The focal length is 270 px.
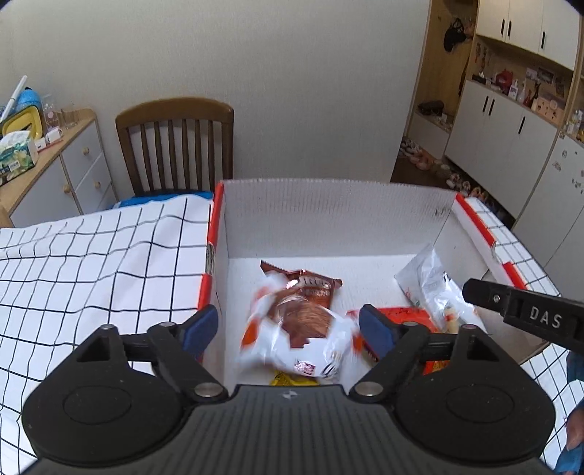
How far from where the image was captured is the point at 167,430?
1.67 inches

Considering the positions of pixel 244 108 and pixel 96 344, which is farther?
pixel 244 108

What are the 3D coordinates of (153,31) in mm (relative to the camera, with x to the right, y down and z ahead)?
(-433, -678, 594)

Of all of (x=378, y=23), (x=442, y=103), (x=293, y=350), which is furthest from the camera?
(x=442, y=103)

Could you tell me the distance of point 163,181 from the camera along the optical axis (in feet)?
3.12

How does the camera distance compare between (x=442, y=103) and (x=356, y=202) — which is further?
(x=442, y=103)

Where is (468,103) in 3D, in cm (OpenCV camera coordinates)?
(149.3, -115.9, 168.9)

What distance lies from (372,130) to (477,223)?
0.93m

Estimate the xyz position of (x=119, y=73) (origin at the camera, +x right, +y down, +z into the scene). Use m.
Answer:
(-0.570, -0.569, 0.653)

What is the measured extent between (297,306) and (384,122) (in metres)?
1.07

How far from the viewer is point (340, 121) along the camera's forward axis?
0.99 meters

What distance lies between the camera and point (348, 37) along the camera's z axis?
75.1 cm

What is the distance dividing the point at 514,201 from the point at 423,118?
128.9cm

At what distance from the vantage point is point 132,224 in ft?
1.11

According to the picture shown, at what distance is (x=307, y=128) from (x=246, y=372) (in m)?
0.95

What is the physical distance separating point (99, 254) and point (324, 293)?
29.0 centimetres

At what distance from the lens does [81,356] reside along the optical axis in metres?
0.07

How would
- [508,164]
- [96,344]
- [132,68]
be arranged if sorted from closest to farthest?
1. [96,344]
2. [132,68]
3. [508,164]

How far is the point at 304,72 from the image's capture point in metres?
0.83

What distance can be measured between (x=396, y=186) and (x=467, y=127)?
2.24 m

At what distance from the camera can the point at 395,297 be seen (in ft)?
0.95

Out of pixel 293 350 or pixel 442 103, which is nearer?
pixel 293 350

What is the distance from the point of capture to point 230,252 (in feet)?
1.01
